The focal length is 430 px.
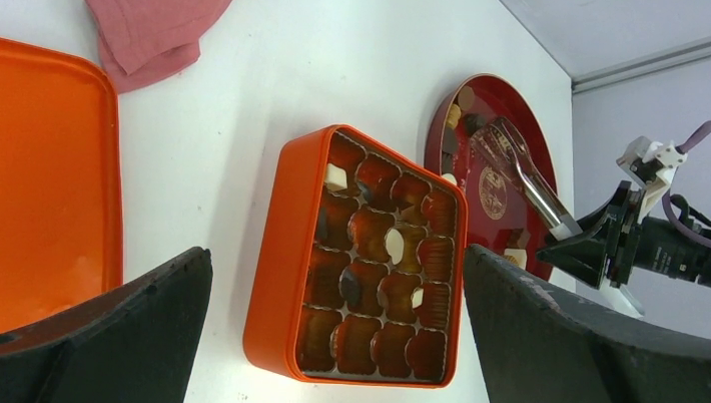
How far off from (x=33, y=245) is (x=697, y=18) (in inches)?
36.70

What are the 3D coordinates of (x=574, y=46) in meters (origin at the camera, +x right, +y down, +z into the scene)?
(0.397, -0.282, 0.794)

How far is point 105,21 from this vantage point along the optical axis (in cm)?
24.5

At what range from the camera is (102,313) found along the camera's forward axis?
87mm

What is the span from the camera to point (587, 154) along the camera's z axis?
2.859ft

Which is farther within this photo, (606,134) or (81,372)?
(606,134)

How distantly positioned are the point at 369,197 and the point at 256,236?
105 mm

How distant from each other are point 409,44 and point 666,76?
603 millimetres

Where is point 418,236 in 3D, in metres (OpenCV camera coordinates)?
(0.056, 0.031, 0.396)

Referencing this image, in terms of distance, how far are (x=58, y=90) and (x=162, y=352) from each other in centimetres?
21.1

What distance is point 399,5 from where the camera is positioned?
0.487 metres

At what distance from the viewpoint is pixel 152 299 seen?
9.9 centimetres

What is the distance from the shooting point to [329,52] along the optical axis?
1.321 feet

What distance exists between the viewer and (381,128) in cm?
44.1

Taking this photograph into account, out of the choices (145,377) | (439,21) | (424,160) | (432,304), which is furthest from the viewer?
(439,21)

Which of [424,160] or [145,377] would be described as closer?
[145,377]

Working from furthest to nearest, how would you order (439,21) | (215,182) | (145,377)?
1. (439,21)
2. (215,182)
3. (145,377)

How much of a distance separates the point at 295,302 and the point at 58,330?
208 mm

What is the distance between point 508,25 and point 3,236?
691mm

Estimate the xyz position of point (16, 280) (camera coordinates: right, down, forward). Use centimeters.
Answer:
(-17.9, 4.1, 22.0)

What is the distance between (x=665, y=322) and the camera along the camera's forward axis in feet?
2.371

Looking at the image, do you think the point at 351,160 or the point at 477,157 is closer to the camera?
the point at 351,160

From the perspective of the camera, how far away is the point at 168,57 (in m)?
0.289
